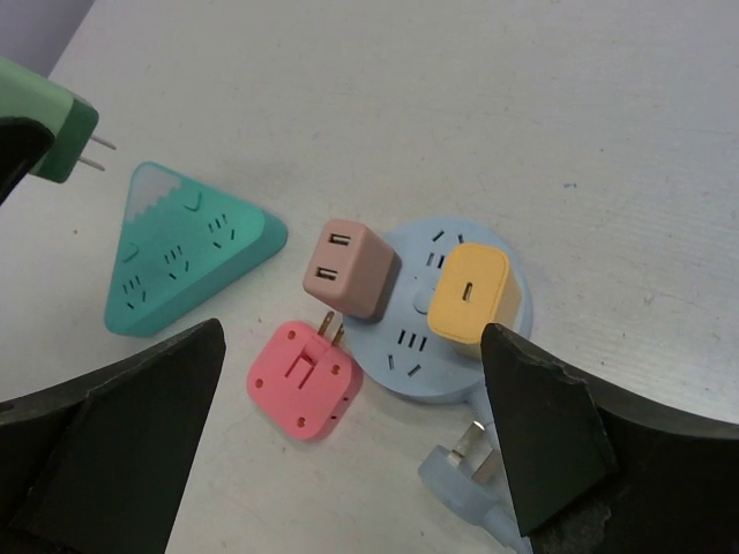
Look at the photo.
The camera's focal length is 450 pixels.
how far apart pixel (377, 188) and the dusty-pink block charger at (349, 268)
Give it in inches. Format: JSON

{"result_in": 4.7}

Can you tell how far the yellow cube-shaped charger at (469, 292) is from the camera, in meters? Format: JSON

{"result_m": 0.188}

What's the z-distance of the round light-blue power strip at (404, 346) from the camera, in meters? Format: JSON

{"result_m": 0.236}

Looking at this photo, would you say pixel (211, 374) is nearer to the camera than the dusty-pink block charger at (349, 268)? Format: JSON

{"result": true}

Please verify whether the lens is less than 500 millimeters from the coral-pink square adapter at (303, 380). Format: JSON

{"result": true}

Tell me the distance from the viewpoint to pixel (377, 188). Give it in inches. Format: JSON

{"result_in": 12.4}

